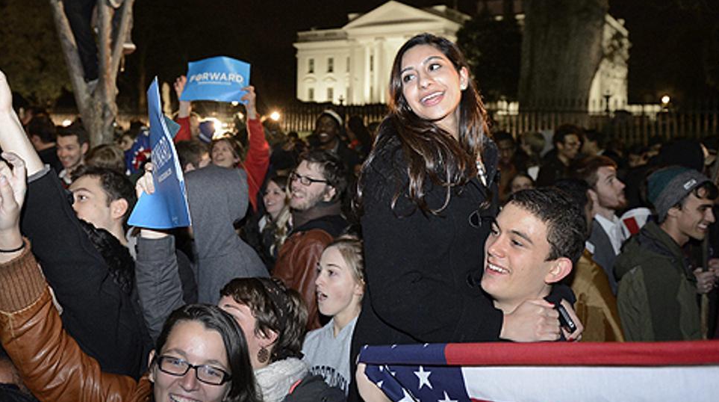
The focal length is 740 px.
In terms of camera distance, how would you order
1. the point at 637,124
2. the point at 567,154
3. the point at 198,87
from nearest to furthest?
the point at 198,87 → the point at 567,154 → the point at 637,124

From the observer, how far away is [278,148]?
9812 millimetres

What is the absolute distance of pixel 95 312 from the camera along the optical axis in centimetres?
280

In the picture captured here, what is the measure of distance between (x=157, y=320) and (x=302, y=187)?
1.80 metres

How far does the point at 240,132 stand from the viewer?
11.7 metres

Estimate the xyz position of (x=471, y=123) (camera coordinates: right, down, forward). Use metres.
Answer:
(0.42, -0.29, 2.77)

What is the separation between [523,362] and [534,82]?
1746 cm

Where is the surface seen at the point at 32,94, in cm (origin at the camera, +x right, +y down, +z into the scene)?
(-2267, -738, 5089)

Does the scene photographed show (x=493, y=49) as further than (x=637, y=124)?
Yes

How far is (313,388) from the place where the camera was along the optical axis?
10.2 feet

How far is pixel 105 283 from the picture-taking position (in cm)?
284

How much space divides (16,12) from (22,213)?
50631 millimetres

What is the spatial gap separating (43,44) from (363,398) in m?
52.5

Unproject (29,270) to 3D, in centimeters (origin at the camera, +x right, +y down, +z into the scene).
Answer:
(-112, 23, 250)

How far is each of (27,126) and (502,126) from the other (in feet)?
44.5

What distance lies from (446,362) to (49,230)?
58.4 inches

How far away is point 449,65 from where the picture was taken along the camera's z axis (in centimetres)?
274

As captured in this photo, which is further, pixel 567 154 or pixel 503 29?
pixel 503 29

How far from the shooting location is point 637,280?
14.2ft

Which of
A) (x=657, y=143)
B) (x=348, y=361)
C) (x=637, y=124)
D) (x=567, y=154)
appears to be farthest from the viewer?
(x=637, y=124)

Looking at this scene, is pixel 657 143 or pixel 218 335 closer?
pixel 218 335

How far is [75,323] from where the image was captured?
2816 mm

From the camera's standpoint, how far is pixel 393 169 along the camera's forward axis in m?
2.42
